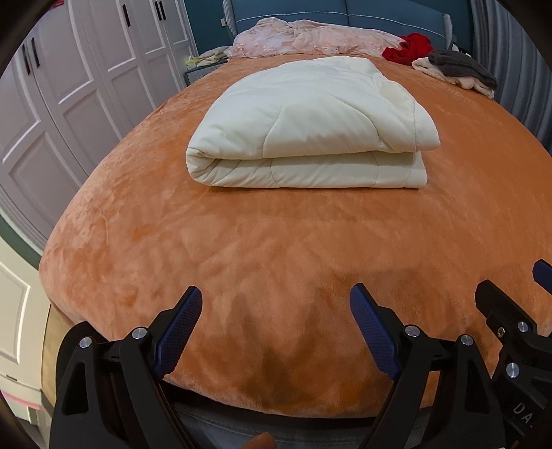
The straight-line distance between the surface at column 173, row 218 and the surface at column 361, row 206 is 19.7 cm.
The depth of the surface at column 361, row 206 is 19.5 cm.
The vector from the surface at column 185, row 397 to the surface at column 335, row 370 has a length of 11.6 cm.
